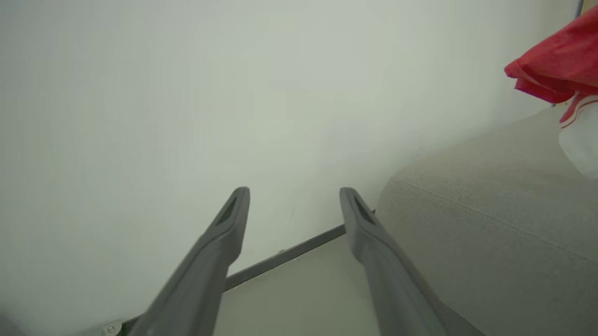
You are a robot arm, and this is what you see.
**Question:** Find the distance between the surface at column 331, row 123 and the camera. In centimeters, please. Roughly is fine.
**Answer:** Estimated at 74 cm.

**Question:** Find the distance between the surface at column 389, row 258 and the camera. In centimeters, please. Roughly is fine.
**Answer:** Estimated at 6 cm.

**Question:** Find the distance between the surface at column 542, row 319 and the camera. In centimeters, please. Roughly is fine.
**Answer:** Estimated at 31 cm.

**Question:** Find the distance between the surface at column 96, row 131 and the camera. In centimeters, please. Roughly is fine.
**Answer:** Estimated at 48 cm.

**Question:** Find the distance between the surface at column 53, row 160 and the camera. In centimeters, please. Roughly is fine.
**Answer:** Estimated at 45 cm.

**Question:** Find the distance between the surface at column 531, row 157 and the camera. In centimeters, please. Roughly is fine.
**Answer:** Estimated at 48 cm.

